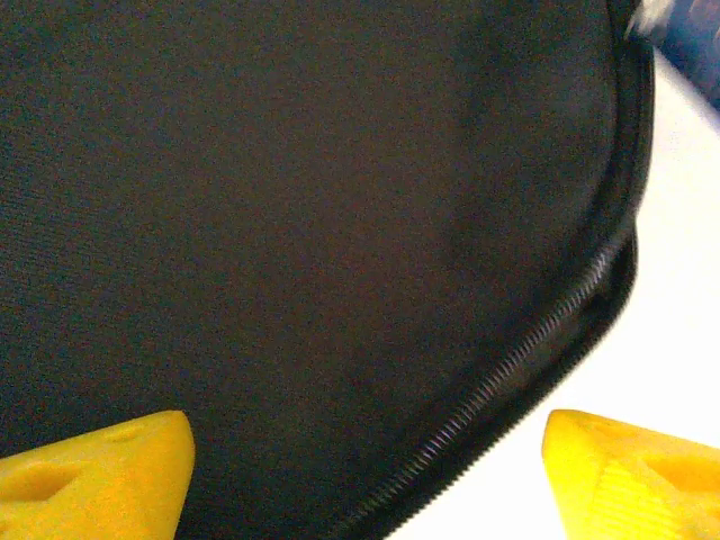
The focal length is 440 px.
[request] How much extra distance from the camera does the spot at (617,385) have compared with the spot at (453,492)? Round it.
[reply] 0.03 m.
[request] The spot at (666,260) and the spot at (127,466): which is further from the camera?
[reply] The spot at (666,260).
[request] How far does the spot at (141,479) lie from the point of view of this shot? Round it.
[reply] 0.08 m.
